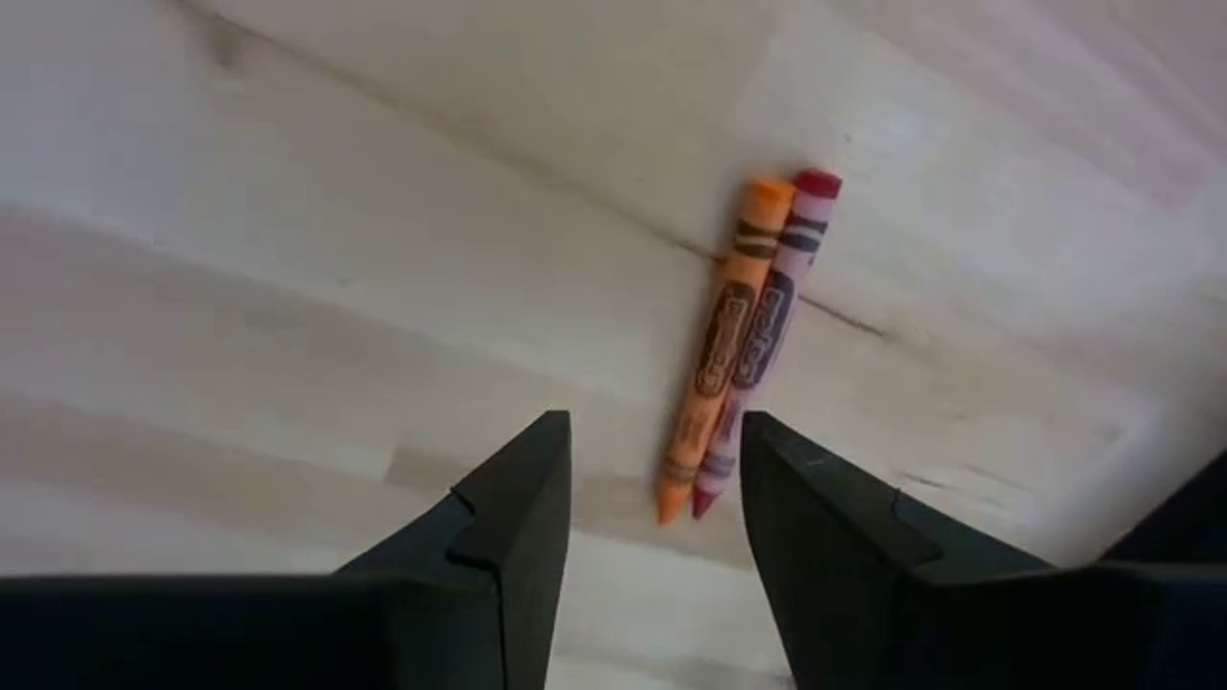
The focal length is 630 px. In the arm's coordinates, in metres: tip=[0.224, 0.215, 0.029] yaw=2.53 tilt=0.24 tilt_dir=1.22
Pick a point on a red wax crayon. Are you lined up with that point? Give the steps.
Red wax crayon: pixel (775, 315)
Where the gripper would land: (647, 332)
Error right in the picture ≈ 0.026 m
Error up in the picture ≈ 0.008 m
Picture right, in the arm's axes = (cos(yaw), sin(yaw)) = (cos(2.53), sin(2.53)) = (-0.819, 0.574)
Picture up, in the arm's axes = (-sin(yaw), cos(yaw)) = (-0.574, -0.819)
Move = error right × picture right + error up × picture up = 0.026 × (-0.819, 0.574) + 0.008 × (-0.574, -0.819) = (-0.026, 0.008) m
New position = tip + move = (0.224, 0.215) + (-0.026, 0.008) = (0.198, 0.223) m
Length of the move = √((-0.026)² + 0.008²) = 0.027 m
Lined up (within 0.02 m)? 0.027 ≥ 0.02, so no
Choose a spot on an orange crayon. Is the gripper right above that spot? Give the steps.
Orange crayon: pixel (716, 365)
Where the gripper would land: (647, 332)
Error right in the picture ≈ 0.014 m
Error up in the picture ≈ -0.005 m
Picture right, in the arm's axes = (cos(yaw), sin(yaw)) = (cos(2.53), sin(2.53)) = (-0.819, 0.574)
Picture up, in the arm's axes = (-sin(yaw), cos(yaw)) = (-0.574, -0.819)
Move = error right × picture right + error up × picture up = 0.014 × (-0.819, 0.574) + (-0.005) × (-0.574, -0.819) = (-0.009, 0.012) m
New position = tip + move = (0.224, 0.215) + (-0.009, 0.012) = (0.215, 0.227) m
Length of the move = √((-0.009)² + 0.012²) = 0.015 m
Lined up (within 0.02 m)? 0.015 < 0.02, so yes
